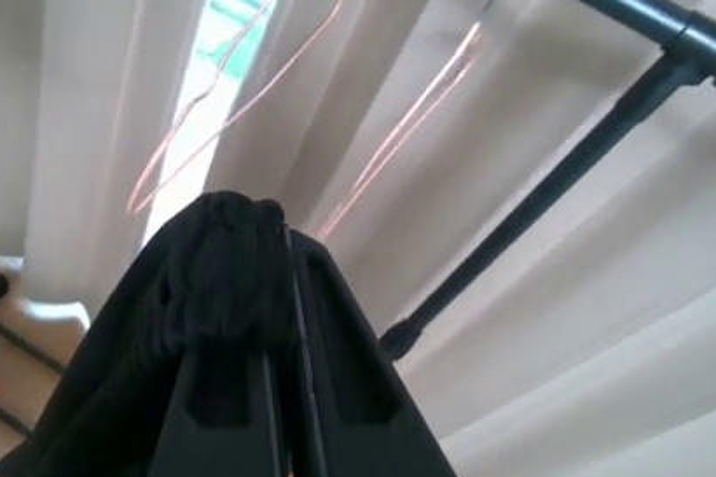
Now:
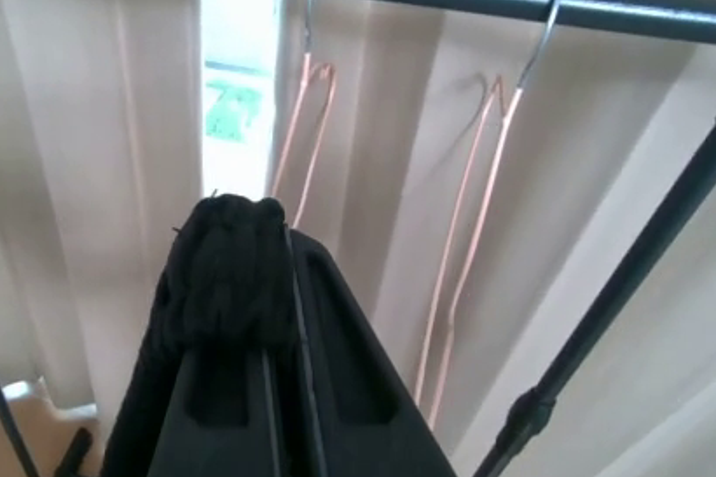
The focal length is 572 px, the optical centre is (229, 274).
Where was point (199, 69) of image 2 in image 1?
out of view
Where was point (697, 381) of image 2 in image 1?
[547, 377]
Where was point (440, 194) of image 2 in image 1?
[395, 139]
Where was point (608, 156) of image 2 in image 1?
[543, 146]
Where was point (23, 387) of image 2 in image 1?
out of view
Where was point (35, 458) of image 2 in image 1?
out of view
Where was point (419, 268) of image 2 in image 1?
[356, 205]
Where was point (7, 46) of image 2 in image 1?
out of view
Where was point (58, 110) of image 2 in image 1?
out of view
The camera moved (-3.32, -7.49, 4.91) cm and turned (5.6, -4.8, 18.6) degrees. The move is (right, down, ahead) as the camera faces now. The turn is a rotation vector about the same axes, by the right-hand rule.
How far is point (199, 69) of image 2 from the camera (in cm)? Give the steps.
Same point in image 1: out of view, so can't triangulate
Estimated depth ≈ 65.2 cm
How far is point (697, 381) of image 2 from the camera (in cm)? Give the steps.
Same point in image 1: (547, 377)
Lens distortion: small
Without the rotation = (547, 377) rotated by (-5.6, 4.8, -18.6) degrees = (645, 319)
Parallax in y = 319 − 381 = -62 px
Pixels from centre = 319 − 274 = 45 px
Depth = (focal length × move down − pixels from centre × move ahead) ÷ parallax = (572 × (-7.49) − 45 × 4.91) ÷ (-62) = (-4284.28 − 220.95) ÷ (-62) = -4505.23 ÷ (-62) = 72.7 cm
